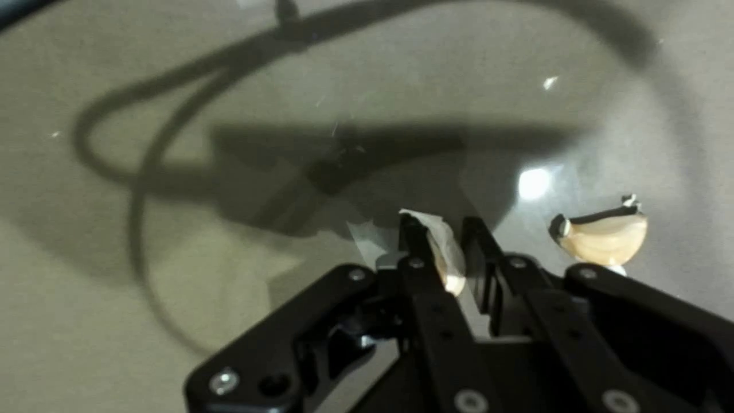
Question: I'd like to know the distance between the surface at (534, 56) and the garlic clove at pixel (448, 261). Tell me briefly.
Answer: Around 8 cm.

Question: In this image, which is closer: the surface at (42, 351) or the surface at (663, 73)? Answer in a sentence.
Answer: The surface at (663, 73) is in front.

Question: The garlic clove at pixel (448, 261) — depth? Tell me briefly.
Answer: Estimated at 16 cm.

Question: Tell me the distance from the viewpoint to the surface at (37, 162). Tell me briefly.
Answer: 16 cm or so.

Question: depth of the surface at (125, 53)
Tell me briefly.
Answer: Approximately 15 cm.

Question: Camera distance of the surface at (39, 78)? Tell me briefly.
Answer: Maybe 15 cm.

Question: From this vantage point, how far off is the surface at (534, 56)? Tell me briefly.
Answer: About 15 cm from the camera.

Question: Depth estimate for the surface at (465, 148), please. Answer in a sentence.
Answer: It's roughly 16 cm from the lens.

